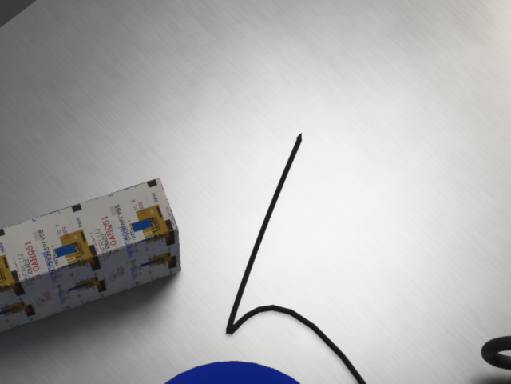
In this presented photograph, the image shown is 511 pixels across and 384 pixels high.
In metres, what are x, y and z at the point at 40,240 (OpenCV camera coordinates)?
(-0.144, 0.032, 0.821)

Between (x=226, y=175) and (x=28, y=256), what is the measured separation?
0.627 feet

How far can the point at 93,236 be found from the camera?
823 mm

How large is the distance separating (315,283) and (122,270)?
0.491 ft

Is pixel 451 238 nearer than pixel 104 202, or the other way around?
pixel 104 202

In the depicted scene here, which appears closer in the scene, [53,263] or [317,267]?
[53,263]

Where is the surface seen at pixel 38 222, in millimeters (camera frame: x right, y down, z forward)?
(-146, 20, 825)

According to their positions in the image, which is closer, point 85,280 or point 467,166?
point 85,280

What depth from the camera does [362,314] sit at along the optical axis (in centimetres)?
91.1

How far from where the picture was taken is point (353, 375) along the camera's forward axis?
892 mm

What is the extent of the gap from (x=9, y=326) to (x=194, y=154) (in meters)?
0.19

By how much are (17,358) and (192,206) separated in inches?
6.79

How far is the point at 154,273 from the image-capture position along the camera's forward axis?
89.8 centimetres

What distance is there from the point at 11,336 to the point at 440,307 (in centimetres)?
31.8

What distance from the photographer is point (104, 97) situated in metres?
0.97

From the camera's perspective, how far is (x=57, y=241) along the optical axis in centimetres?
82.1

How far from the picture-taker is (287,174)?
3.098 feet

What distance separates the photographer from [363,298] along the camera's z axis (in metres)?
0.92

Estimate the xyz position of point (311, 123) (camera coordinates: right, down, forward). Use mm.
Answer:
(44, -54, 964)

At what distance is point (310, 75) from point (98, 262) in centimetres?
25.4

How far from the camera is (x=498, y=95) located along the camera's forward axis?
3.212 feet
